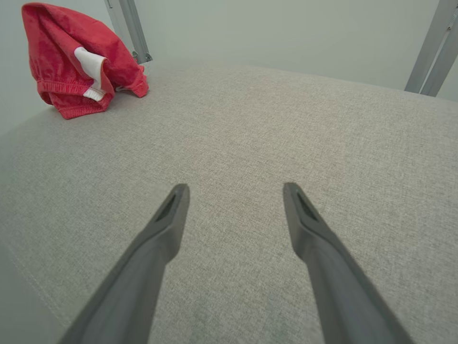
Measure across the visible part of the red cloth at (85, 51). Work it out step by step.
Actual size ≈ 14.4 cm
Opposite edges: (30, 65), (123, 43)
Apparent size = sqrt((123 - 30)^2 + (65 - 43)^2) = 96 px
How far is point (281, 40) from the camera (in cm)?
68.7
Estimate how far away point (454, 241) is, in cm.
17.1
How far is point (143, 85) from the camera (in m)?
0.389
